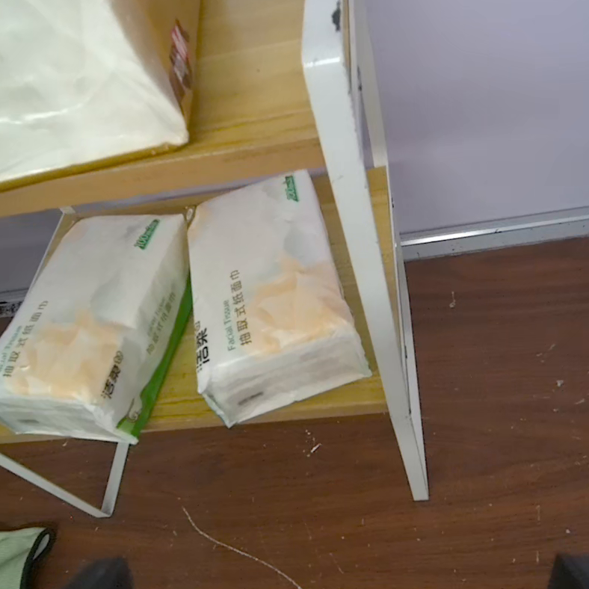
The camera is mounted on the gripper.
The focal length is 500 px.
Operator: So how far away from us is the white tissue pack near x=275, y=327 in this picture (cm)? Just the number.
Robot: 25.5
